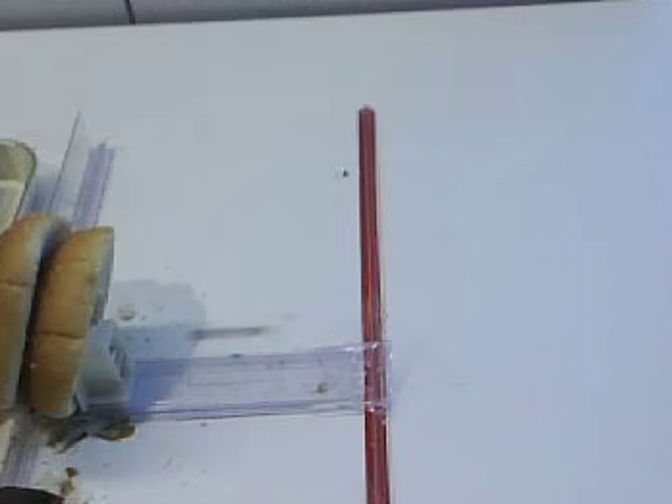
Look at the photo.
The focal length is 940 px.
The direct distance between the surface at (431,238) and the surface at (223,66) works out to 22.8 cm.
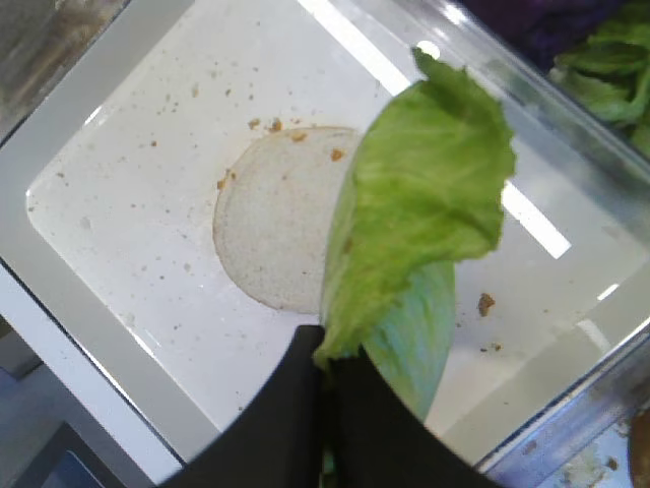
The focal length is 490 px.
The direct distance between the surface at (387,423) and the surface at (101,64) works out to 23.9 cm.
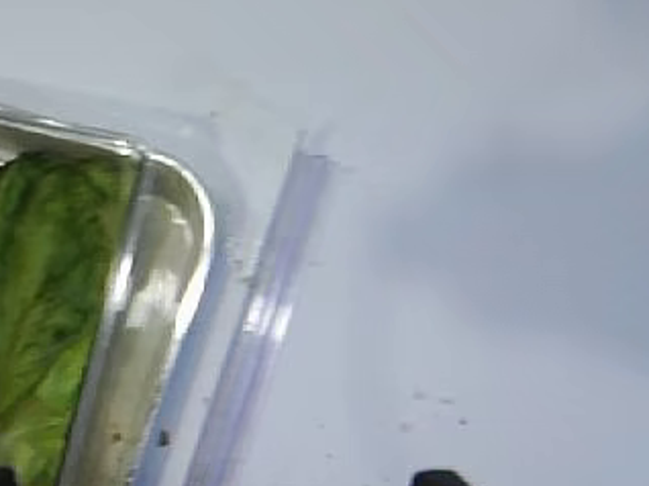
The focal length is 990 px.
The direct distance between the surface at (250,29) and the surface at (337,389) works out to 14.1 cm.
